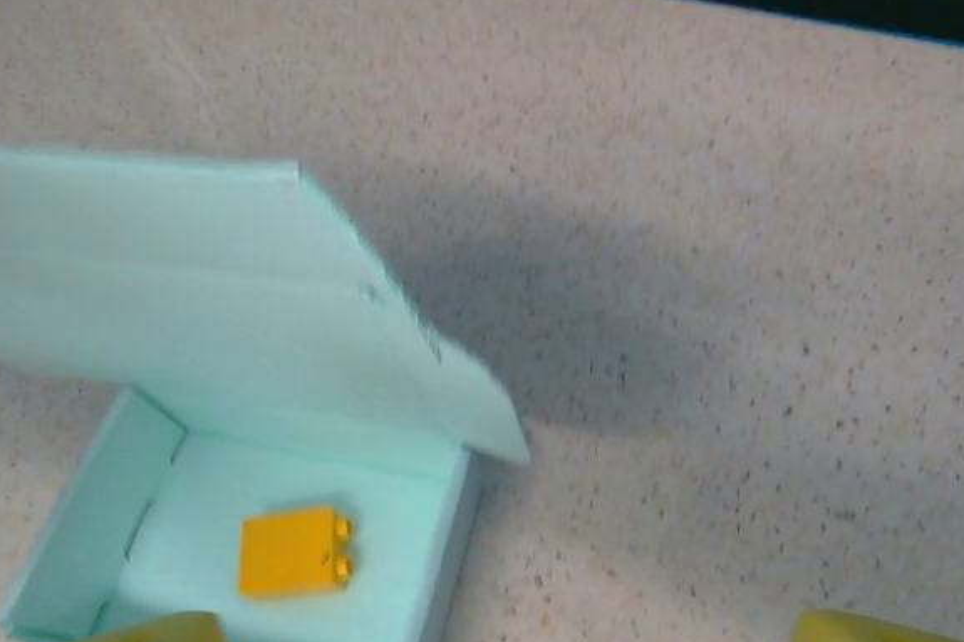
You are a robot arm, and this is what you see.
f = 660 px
### Please tell me the depth of the shallow rectangular tray @ (419, 637) as seen from the camera. Reply in plain English.
The camera is separated from the shallow rectangular tray @ (419, 637) by 0.213 metres.

### How much is the width of the small orange plastic brick @ (295, 550)? Reply in plain English.
Side to side, the width of the small orange plastic brick @ (295, 550) is about 0.042 metres.

